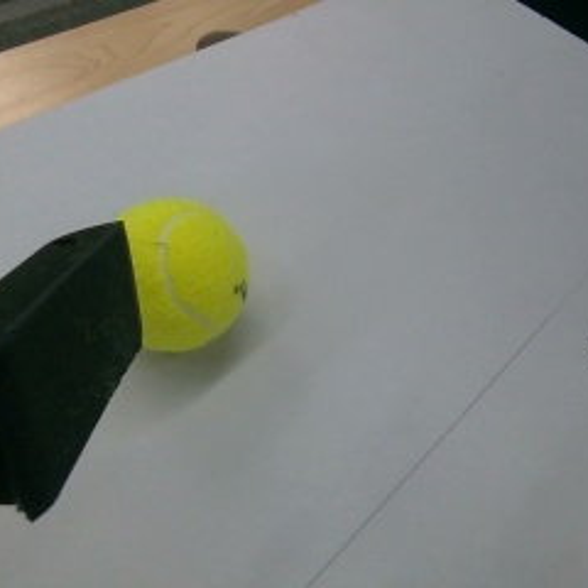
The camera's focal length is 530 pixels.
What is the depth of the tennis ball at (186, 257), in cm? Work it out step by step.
Actual size ≈ 6.1 cm
Edges: (177, 200), (202, 345)
Apparent size = √((202 - 177)² + (345 - 200)²) = 147 px
Distance from the camera = focal length · actual size / apparent size = 530 · 6.1 / 147 = 22.0 cm
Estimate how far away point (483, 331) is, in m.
0.279
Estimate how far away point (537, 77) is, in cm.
43.4
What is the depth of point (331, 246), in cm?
29.4
